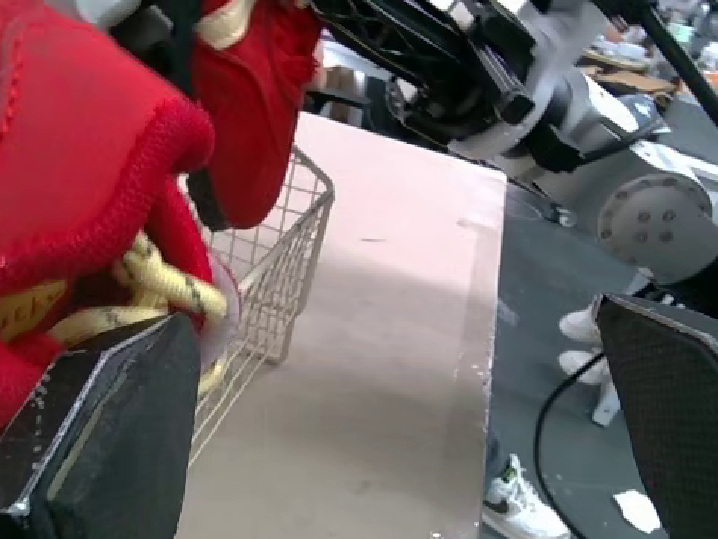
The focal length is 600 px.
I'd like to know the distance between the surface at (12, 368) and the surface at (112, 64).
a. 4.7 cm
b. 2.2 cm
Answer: a.
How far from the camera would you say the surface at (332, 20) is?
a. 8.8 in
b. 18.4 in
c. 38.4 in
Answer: a.
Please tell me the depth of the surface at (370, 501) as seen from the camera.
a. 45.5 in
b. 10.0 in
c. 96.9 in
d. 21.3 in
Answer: b.
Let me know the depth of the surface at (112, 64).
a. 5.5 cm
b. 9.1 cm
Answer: b.
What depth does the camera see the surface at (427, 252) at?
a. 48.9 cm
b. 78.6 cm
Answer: a.
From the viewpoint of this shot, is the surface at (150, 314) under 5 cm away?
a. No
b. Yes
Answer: a.
